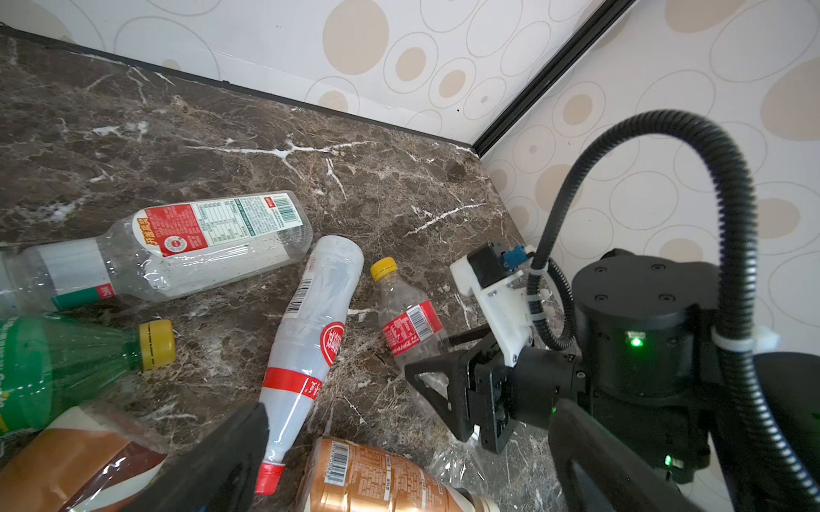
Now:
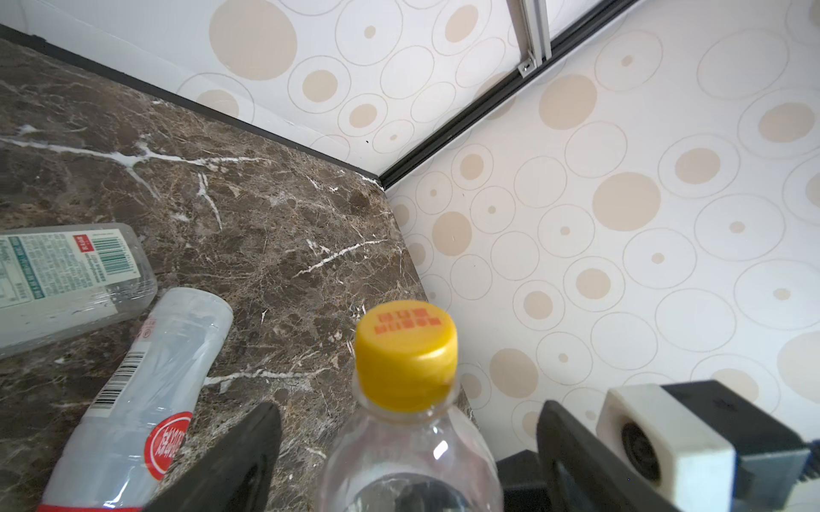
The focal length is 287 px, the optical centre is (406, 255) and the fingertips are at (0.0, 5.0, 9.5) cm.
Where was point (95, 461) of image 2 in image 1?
[294, 343]
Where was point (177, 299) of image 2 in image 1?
[327, 243]
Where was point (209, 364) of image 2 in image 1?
[351, 292]
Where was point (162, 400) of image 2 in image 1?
[327, 311]
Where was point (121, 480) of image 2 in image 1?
[310, 358]
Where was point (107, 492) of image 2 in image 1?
[303, 363]
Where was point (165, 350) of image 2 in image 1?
[324, 277]
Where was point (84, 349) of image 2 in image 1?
[275, 281]
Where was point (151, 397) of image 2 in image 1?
[320, 308]
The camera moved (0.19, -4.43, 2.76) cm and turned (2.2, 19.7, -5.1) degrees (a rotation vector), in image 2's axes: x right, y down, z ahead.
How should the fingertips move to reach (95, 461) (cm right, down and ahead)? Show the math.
In image 1: (294, 343)
Lens distortion: small
With the camera's turn undone = (294, 343) rotated by (-2.2, -19.7, 5.1) degrees = (143, 360)
Parallax in y = 360 - 461 = -101 px
Pixels from centre = 360 - 255 = 105 px
Depth = (focal length * move down - pixels from centre * move ahead) / parallax = (287 * (-4.43) - 105 * 2.76) / (-101) = (-1271.41 - 289.8) / (-101) = -1561.21 / (-101) = 15.5 cm
Right of the camera: about -16.8 cm
Down from the camera: about 10.5 cm
From the fingertips = (right, down, depth) - fingertips = (-16.8, 10.5, 15.5) - (0.0, 5.0, 9.5) = (-16.8, 5.5, 6.0) cm
Between the fingers? no
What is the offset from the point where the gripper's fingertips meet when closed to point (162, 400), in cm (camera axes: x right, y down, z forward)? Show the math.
In image 1: (327, 311)
Lens distortion: small
With the camera's turn undone = (327, 311) rotated by (-2.2, -19.7, 5.1) degrees = (196, 320)
Parallax in y = 320 - 400 = -80 px
Pixels from centre = 320 - 255 = 65 px
Depth = (focal length * move down - pixels from centre * move ahead) / parallax = (287 * (-4.43) - 65 * 2.76) / (-80) = (-1271.41 - 179.4) / (-80) = -1450.81 / (-80) = 18.1 cm
Right of the camera: about -15.4 cm
Down from the camera: about 8.6 cm
From the fingertips = (right, down, depth) - fingertips = (-15.4, 8.6, 18.1) - (0.0, 5.0, 9.5) = (-15.4, 3.6, 8.6) cm
Between the fingers? no
